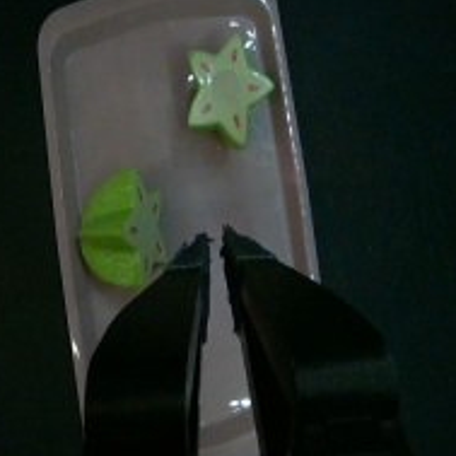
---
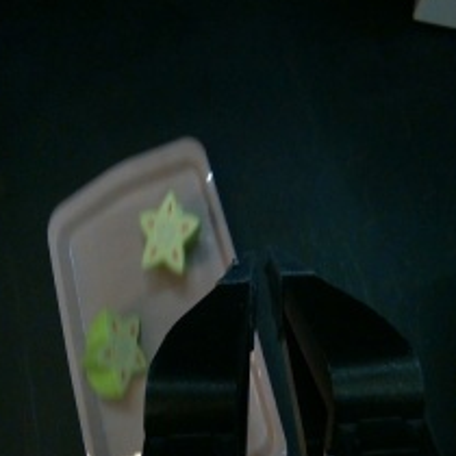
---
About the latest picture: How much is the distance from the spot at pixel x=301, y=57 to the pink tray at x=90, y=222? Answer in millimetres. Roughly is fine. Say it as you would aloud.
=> Two hundred fourteen millimetres
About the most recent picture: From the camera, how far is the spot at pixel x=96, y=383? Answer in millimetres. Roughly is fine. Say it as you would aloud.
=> Two hundred fifty-five millimetres
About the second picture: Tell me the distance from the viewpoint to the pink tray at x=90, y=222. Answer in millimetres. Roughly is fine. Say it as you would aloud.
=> Three hundred two millimetres
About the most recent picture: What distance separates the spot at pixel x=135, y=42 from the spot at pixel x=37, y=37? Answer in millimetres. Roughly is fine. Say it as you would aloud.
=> One hundred five millimetres
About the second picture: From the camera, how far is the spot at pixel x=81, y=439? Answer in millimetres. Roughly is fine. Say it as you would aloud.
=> Two hundred seventy-four millimetres
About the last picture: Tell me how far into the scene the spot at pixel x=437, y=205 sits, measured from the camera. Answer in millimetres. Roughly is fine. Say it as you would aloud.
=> Two hundred fifty-eight millimetres
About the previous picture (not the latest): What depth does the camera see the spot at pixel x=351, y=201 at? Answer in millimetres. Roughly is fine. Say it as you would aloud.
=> Two hundred forty-two millimetres
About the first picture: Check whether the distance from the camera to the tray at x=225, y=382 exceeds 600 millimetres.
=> No
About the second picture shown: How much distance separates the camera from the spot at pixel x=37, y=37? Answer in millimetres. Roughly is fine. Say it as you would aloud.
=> Three hundred fifty millimetres
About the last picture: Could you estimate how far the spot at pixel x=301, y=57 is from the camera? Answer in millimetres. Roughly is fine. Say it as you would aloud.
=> Two hundred ninety-nine millimetres
